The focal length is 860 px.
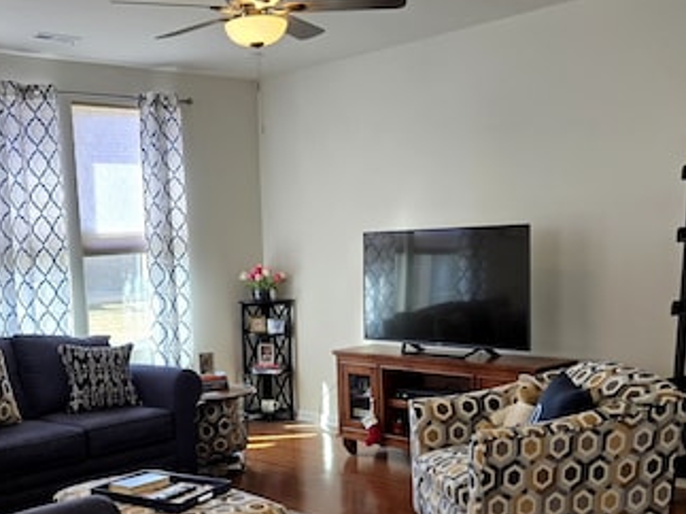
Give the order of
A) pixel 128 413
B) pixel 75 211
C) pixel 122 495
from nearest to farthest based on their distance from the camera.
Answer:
pixel 122 495, pixel 128 413, pixel 75 211

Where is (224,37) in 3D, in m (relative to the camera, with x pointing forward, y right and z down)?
(5.40, -0.74, -1.35)

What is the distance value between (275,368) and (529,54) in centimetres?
289

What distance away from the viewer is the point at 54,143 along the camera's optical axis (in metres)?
5.61

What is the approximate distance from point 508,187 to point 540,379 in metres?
1.60

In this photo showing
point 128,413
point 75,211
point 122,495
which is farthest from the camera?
point 75,211

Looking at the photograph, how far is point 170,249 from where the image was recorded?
626 cm

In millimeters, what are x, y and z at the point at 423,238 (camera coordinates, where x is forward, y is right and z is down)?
(5499, 491, -105)

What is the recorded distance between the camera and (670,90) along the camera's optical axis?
4865 millimetres

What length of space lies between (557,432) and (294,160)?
3860 millimetres

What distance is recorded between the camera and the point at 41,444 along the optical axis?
4.19 m

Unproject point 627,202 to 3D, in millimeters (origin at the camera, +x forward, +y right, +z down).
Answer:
(5021, 1555, -287)

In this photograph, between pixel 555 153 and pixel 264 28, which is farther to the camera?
pixel 555 153

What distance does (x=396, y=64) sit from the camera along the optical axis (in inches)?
238

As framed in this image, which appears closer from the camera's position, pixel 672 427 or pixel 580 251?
pixel 672 427

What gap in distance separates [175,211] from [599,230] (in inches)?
117

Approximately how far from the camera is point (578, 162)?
5.22m

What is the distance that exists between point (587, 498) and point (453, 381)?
2070 millimetres

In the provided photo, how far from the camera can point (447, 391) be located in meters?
5.46

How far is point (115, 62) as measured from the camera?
19.8ft

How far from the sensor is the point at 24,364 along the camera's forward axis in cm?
489

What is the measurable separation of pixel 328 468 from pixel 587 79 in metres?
2.74

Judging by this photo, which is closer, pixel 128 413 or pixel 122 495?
pixel 122 495
